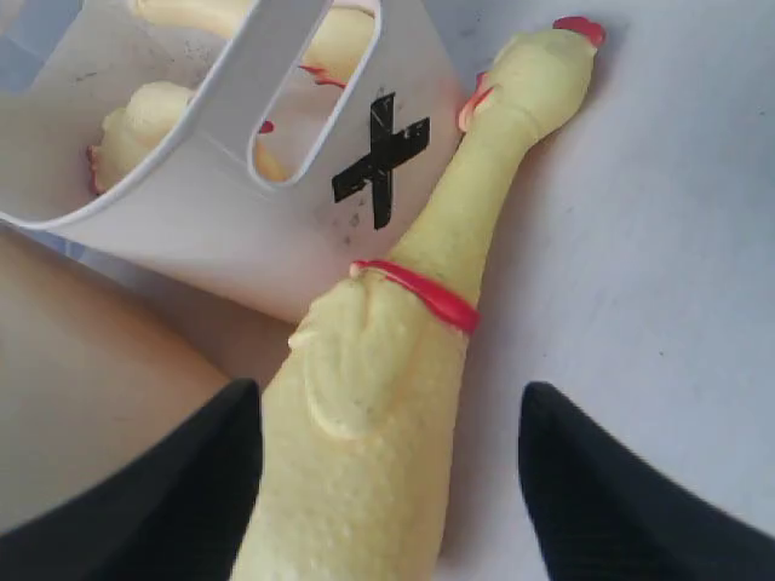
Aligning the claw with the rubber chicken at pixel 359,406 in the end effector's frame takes 1.0 centimetres to the left and 3.4 centimetres down.
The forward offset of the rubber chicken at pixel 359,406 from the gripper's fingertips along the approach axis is 5.7 centimetres.
